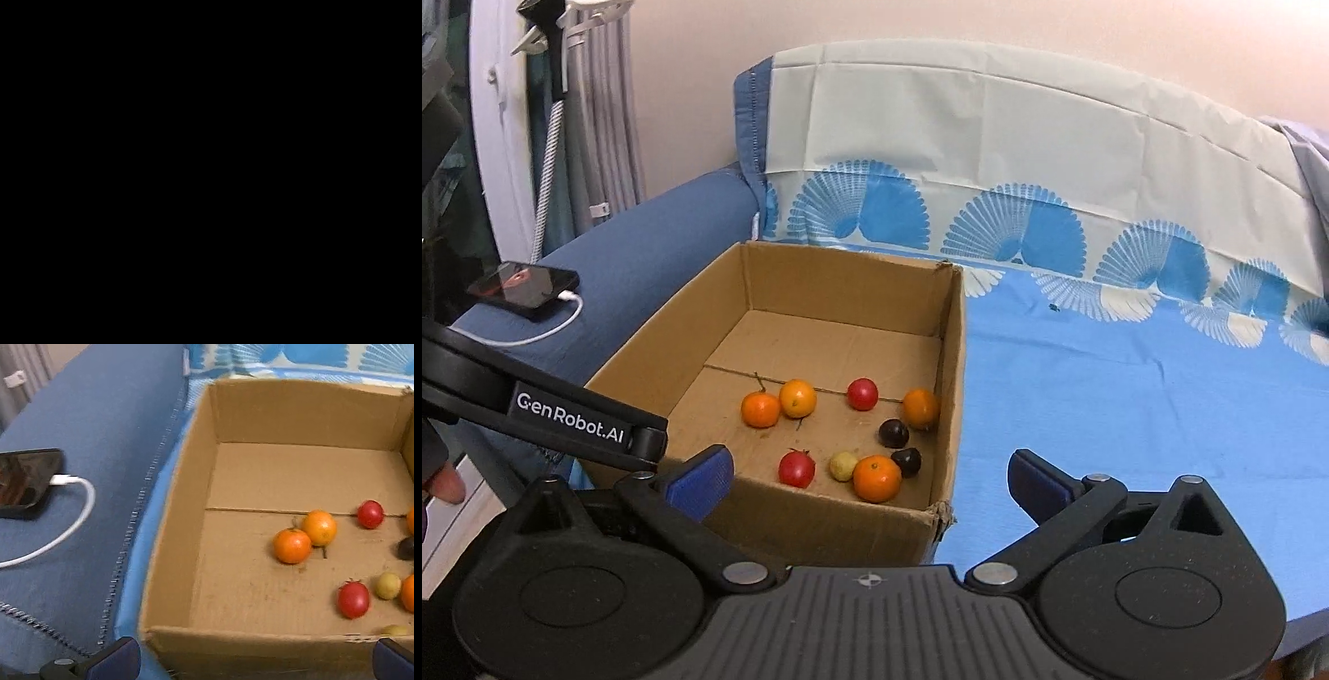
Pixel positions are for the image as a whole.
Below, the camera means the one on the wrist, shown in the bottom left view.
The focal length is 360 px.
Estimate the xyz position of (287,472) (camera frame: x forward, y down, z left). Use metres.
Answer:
(0.451, -0.052, -0.103)

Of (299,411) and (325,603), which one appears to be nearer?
(325,603)

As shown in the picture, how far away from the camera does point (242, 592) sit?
34.0 cm

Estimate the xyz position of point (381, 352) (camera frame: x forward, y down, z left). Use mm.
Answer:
(611, -336, -337)

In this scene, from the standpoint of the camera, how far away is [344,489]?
41.9cm

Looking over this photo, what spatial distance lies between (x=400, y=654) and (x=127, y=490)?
0.347 m

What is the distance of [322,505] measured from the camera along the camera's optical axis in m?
0.407

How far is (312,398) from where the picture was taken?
434 mm

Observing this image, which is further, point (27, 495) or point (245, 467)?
point (245, 467)

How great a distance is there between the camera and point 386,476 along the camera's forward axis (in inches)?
16.76

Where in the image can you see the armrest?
(76, 445)

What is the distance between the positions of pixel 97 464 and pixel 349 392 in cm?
31.4

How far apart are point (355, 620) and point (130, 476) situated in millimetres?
288

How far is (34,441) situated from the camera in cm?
35.8

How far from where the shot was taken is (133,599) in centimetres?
36.0

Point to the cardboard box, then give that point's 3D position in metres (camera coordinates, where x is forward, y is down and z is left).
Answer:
(182, 522), at (0.329, 0.009, 0.023)

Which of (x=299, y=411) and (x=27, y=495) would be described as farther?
(x=299, y=411)

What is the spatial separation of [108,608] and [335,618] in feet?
0.715

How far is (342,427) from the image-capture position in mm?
453
